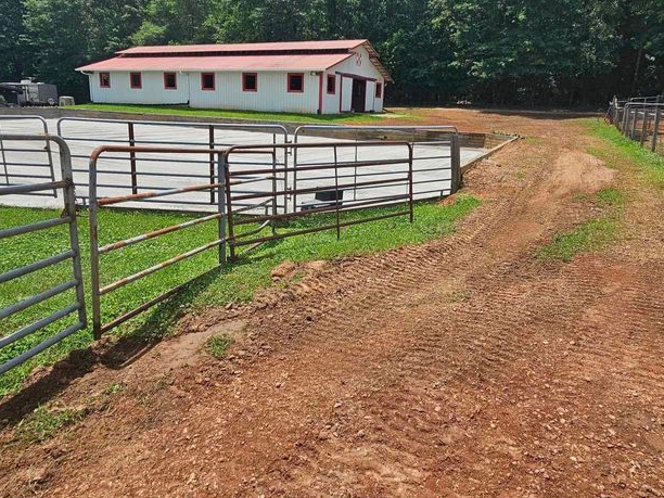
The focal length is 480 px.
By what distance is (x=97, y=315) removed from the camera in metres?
4.00

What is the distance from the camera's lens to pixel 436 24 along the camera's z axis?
36050 millimetres

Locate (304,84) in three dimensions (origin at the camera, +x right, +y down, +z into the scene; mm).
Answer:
(-1582, -9580, 26610)

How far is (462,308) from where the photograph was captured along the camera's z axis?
14.7 ft

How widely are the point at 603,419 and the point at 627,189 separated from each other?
293 inches

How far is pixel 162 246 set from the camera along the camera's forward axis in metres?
6.29

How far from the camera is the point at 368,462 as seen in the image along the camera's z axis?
2.72m

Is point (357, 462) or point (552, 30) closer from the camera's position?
point (357, 462)

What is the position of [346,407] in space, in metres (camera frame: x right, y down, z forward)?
(0.10, 0.99, 3.17)

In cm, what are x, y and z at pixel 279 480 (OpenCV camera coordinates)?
(-27, 117, 262)

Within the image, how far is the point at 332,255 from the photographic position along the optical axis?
5.81 meters

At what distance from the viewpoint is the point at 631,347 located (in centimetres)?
375

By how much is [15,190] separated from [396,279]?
355 cm

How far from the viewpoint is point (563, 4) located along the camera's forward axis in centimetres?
3054

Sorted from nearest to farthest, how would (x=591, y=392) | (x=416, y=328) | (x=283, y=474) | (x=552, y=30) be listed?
(x=283, y=474) → (x=591, y=392) → (x=416, y=328) → (x=552, y=30)

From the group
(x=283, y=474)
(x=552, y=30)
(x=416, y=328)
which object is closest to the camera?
(x=283, y=474)

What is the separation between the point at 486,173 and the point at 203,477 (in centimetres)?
955

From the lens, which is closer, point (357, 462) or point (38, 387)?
point (357, 462)

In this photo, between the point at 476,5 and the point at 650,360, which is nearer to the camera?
the point at 650,360

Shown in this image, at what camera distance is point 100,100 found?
35796 millimetres

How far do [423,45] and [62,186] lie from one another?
39.8m

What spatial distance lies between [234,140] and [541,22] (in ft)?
84.3

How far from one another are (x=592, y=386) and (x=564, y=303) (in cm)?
139
